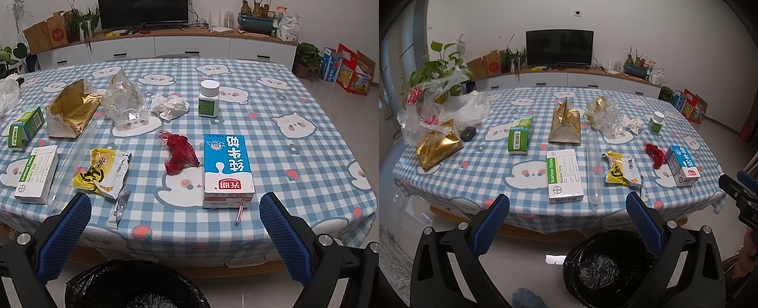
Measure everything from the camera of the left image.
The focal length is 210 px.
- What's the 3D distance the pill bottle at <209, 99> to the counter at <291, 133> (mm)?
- 185 millimetres
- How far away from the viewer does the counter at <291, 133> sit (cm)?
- 39.8 centimetres
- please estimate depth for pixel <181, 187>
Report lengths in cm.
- 30.9 centimetres
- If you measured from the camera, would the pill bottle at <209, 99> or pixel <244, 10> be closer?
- The pill bottle at <209, 99>
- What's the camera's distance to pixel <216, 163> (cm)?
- 28.8 centimetres
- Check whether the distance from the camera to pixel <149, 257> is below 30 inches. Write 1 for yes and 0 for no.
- 1
